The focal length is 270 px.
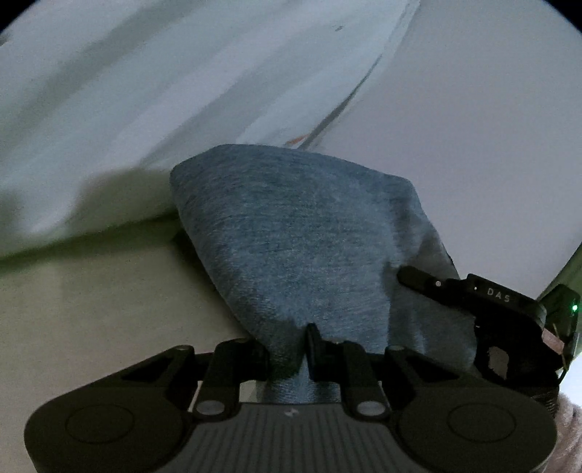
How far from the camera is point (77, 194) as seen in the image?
25.5 centimetres

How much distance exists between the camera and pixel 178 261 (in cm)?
46.4

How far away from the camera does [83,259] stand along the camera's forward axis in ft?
1.130

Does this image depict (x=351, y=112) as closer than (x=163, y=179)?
No

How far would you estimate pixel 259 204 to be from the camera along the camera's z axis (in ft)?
0.497

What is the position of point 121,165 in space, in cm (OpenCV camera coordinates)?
(-21.6, -12.7, 27.5)

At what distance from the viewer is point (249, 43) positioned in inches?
9.88

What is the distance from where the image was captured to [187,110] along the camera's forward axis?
0.921 feet

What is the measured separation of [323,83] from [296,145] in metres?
0.154

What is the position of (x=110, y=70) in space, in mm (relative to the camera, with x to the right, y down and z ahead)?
(-189, -204, 175)

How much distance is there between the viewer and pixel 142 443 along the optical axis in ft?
0.139

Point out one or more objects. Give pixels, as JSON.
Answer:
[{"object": "green mat", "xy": [567, 274]}, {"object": "blue denim garment", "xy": [309, 239]}]

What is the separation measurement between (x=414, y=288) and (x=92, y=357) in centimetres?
36.0

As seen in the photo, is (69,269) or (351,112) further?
(351,112)

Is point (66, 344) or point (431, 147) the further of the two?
point (431, 147)

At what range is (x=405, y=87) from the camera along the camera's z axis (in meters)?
0.430

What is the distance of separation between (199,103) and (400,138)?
38.3 cm

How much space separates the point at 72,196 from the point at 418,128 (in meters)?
0.594
